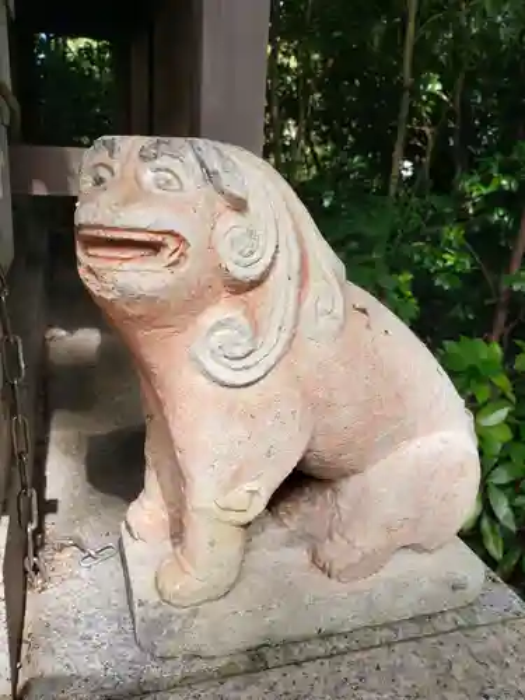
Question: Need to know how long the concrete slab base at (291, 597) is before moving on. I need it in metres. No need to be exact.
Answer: 0.39 m

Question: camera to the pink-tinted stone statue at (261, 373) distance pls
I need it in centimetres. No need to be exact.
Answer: 112 cm

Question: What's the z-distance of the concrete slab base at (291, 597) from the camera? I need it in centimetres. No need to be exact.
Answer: 125 cm

